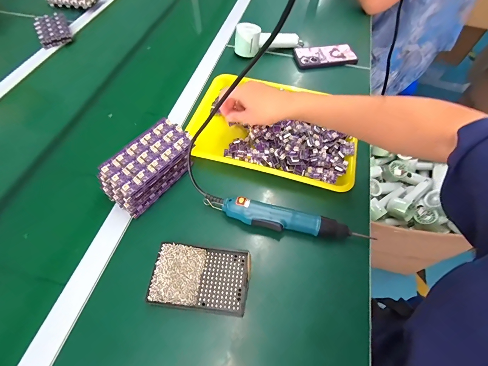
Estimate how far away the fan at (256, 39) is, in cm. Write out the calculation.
Endpoints: (234, 42), (302, 42)
Real size ≈ 18.0 cm
Apparent size = 302 − 234 = 68 px
Focal length ≈ 260 px
Depth = focal length × real size / apparent size = 260 × 18.0 / 68 = 68.8 cm
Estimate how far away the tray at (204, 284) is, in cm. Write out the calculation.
Endpoints: (152, 272), (248, 286)
Real size ≈ 14.2 cm
Apparent size = √((248 − 152)² + (286 − 272)²) = 97 px
Depth = focal length × real size / apparent size = 260 × 14.2 / 97 = 38.1 cm
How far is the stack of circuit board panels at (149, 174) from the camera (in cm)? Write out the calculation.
Endpoints: (110, 199), (184, 130)
Real size ≈ 17.8 cm
Apparent size = √((184 − 110)² + (199 − 130)²) = 101 px
Depth = focal length × real size / apparent size = 260 × 17.8 / 101 = 45.8 cm
